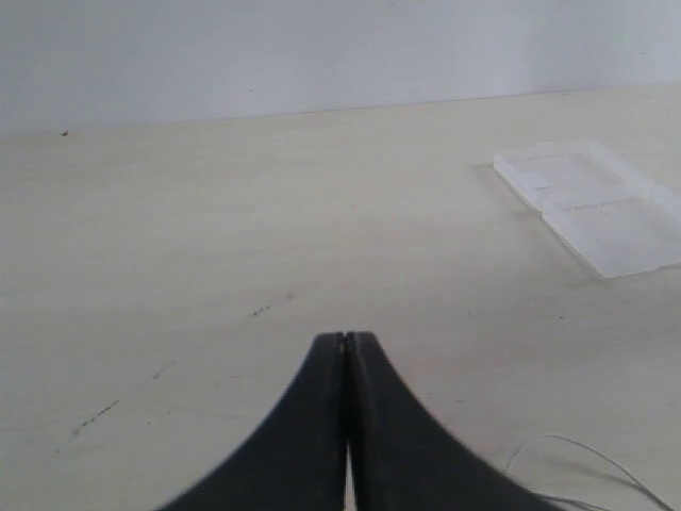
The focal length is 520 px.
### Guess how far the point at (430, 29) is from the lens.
63 cm

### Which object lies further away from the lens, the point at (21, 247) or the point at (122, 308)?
The point at (21, 247)

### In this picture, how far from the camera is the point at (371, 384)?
9 cm

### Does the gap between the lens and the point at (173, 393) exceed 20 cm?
Yes

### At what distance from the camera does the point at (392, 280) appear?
40 cm

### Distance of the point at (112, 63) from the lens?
60 cm

